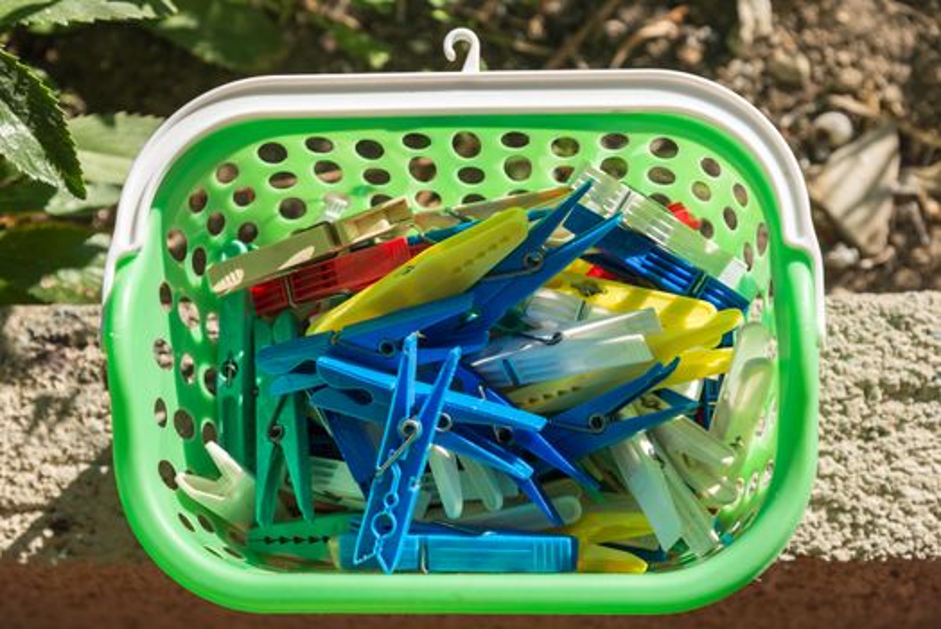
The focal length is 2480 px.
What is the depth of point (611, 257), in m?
0.837
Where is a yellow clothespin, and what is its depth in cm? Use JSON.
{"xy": [433, 272], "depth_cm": 80.7}
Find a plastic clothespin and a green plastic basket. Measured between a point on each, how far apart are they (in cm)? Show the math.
Plastic clothespin: pixel (473, 552), depth ≈ 77.7 cm
Green plastic basket: pixel (439, 162), depth ≈ 84.2 cm
Offset across the image ≈ 12.6 cm
Depth offset = 84.2 − 77.7 = 6.5 cm
Distance = √(offset across the image² + depth offset²) = √(12.6² + 6.5²) = 14.2 cm
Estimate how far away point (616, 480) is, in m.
0.828
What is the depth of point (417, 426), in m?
0.777
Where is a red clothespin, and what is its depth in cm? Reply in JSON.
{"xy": [331, 277], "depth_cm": 82.9}
